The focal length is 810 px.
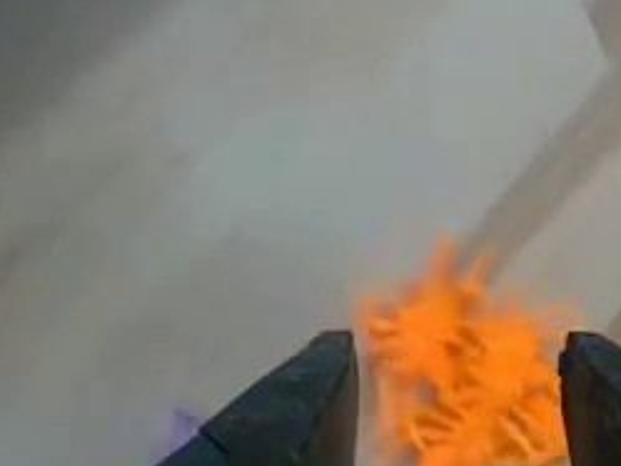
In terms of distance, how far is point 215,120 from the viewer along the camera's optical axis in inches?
4.52

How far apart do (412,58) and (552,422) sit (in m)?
0.075

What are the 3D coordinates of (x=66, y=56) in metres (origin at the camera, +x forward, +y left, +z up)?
(0.105, 0.030, 0.022)

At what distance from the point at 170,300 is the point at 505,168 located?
0.063 m

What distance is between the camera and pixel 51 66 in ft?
0.341

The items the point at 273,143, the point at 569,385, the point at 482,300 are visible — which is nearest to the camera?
the point at 569,385

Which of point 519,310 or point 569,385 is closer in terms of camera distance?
point 569,385

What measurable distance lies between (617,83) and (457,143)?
40mm

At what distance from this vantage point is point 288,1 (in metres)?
0.117

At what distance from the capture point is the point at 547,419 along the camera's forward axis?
0.150 meters

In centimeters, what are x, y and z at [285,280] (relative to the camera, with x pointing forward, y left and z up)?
(12.4, 0.3, -0.7)

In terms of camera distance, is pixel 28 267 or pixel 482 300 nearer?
pixel 28 267

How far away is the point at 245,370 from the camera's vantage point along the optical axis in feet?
0.406

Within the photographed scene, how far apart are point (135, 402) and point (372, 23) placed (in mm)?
66

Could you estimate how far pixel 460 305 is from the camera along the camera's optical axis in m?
0.138

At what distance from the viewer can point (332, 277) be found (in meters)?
0.128

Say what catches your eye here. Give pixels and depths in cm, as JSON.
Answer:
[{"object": "orange spiky decoration", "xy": [462, 377], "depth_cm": 13.8}]

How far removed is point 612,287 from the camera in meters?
0.159
